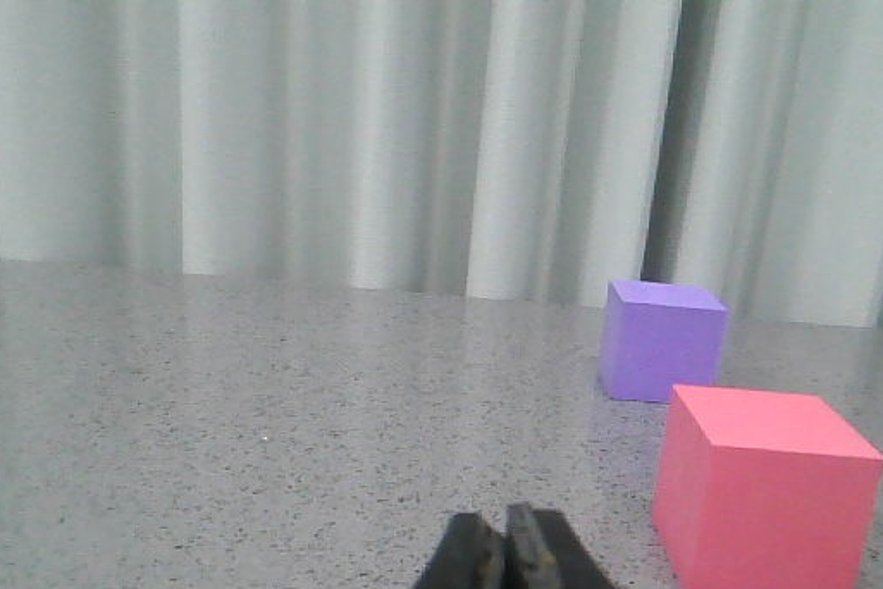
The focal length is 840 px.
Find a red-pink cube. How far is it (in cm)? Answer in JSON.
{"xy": [766, 477], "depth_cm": 28.9}
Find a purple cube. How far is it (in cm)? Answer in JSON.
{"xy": [663, 328], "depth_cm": 48.3}
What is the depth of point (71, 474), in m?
0.35
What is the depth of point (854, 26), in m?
0.67
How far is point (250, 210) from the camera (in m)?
0.70
